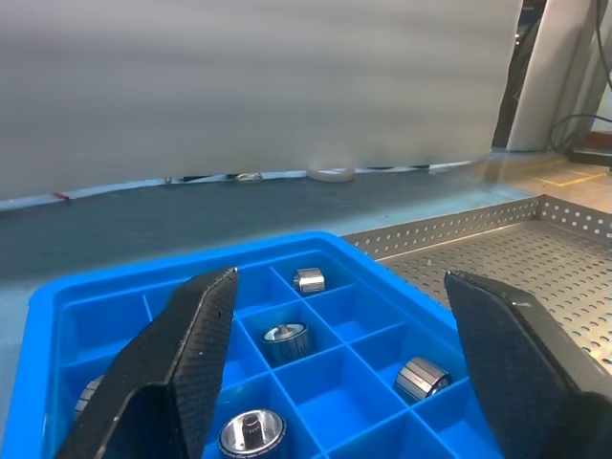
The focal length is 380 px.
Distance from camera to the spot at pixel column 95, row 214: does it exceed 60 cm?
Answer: No
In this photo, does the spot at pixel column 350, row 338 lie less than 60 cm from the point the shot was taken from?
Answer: Yes
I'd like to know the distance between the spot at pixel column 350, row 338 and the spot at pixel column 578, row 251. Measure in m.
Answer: roughly 0.363 m
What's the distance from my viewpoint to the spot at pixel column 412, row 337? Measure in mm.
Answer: 256 mm from the camera.
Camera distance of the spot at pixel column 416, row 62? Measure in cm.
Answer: I'd say 71.3 cm.
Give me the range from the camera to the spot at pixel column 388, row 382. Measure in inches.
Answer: It's about 9.8 in away.
